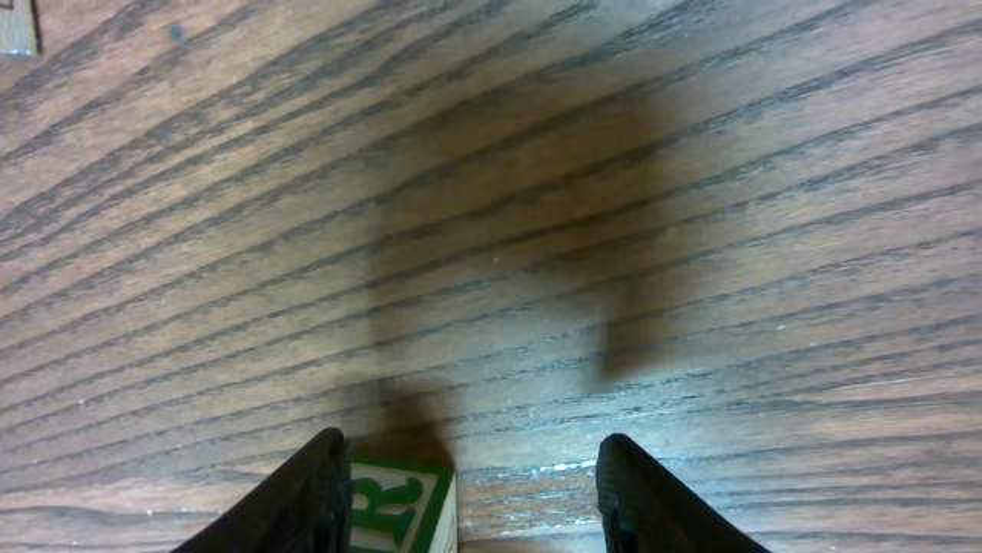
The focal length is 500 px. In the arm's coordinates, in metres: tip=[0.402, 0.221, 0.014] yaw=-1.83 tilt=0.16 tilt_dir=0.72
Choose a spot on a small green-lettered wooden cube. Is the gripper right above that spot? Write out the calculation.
Small green-lettered wooden cube: at (404, 513)
Spot straight below the gripper: (497, 399)
Offset right in the picture ≈ -0.018 m
Offset up in the picture ≈ -0.019 m
Picture right, in the arm's axes = (cos(yaw), sin(yaw)) = (cos(-1.83), sin(-1.83)) = (-0.256, -0.967)
Picture up, in the arm's axes = (-sin(yaw), cos(yaw)) = (0.967, -0.256)
Move = offset right × picture right + offset up × picture up = -0.018 × (-0.256, -0.967) + (-0.019) × (0.967, -0.256) = (-0.014, 0.022) m
Goal = tip + move = (0.402, 0.221) + (-0.014, 0.022) = (0.388, 0.243) m
Length of the move = √((-0.014)² + 0.022²) = 0.026 m
Lined up (within 0.02 m)? 0.026 ≥ 0.02, so no
